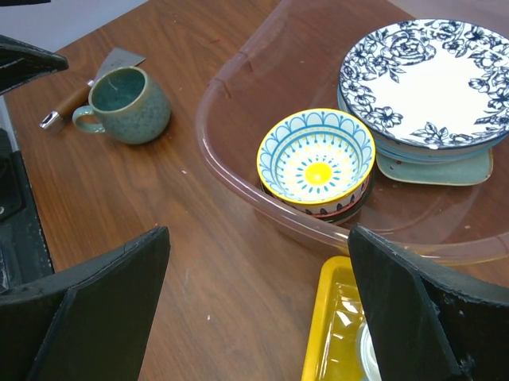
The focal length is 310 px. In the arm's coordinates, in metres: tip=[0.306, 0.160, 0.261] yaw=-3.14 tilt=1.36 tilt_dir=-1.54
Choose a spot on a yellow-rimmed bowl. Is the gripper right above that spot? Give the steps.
Yellow-rimmed bowl: at (315, 159)
Going straight down, the gripper lands at: (292, 307)
Gap right in the image: about 0.039 m
Gap up in the image: about 0.160 m
Image right, in the arm's axes = (cos(yaw), sin(yaw)) = (cos(-3.14), sin(-3.14)) = (-1.000, -0.002)
Image up, in the arm's axes = (-sin(yaw), cos(yaw)) = (0.002, -1.000)
Move = gap right * image right + gap up * image up = 0.039 * (-1.000, -0.002) + 0.160 * (0.002, -1.000) = (-0.039, -0.160) m
Target = tip + move = (0.306, 0.160) + (-0.039, -0.160) = (0.267, 0.000) m
Length of the move = sqrt((-0.039)^2 + (-0.160)^2) = 0.165 m
Lined up (within 0.02 m)? 0.165 >= 0.02, so no
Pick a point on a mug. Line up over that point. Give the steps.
Mug: at (131, 107)
Going straight down, the gripper lands at: (292, 307)
Gap right in the image: about -0.206 m
Gap up in the image: about 0.256 m
Image right, in the arm's axes = (cos(yaw), sin(yaw)) = (cos(-3.14), sin(-3.14)) = (-1.000, -0.002)
Image up, in the arm's axes = (-sin(yaw), cos(yaw)) = (0.002, -1.000)
Move = gap right * image right + gap up * image up = -0.206 * (-1.000, -0.002) + 0.256 * (0.002, -1.000) = (0.207, -0.256) m
Target = tip + move = (0.306, 0.160) + (0.207, -0.256) = (0.513, -0.096) m
Length of the move = sqrt(0.207^2 + (-0.256)^2) = 0.329 m
Lined up already (within 0.02 m)? 0.329 >= 0.02, so no
